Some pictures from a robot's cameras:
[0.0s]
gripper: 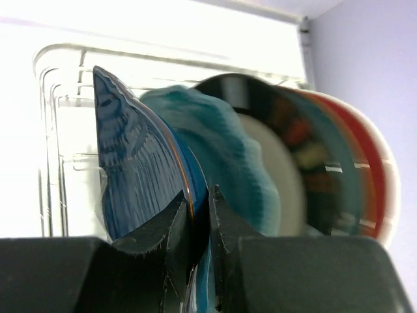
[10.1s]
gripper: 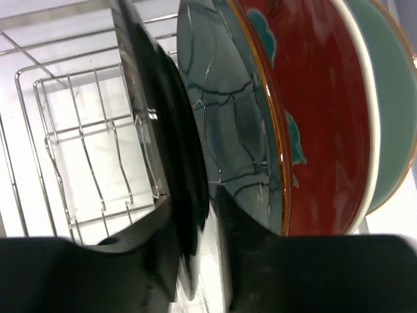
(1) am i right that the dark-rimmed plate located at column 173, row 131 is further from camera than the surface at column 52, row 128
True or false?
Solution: false
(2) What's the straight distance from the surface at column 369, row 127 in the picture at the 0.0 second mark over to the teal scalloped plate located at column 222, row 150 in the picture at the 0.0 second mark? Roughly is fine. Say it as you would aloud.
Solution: six inches
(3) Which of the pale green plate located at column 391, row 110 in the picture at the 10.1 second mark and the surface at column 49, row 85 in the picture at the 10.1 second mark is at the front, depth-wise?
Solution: the pale green plate located at column 391, row 110 in the picture at the 10.1 second mark
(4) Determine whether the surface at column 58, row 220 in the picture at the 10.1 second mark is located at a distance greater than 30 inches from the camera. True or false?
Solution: false
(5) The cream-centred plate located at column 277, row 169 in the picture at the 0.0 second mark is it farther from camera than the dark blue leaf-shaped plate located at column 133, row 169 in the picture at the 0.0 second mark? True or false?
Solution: true
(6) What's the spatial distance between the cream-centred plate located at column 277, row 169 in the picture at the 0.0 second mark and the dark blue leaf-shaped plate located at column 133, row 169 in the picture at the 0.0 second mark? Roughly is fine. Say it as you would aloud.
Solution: four inches
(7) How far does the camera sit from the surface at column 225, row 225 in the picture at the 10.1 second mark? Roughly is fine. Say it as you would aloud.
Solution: three inches
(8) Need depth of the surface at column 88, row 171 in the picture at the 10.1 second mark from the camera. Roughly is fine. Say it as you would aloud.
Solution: twelve inches
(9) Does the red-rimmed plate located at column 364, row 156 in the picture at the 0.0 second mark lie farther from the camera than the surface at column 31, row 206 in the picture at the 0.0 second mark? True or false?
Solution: false
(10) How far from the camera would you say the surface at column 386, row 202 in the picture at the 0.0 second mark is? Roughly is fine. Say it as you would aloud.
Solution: eight inches
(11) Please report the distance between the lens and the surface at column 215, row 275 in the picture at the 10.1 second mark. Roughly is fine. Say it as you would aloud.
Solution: thirteen inches
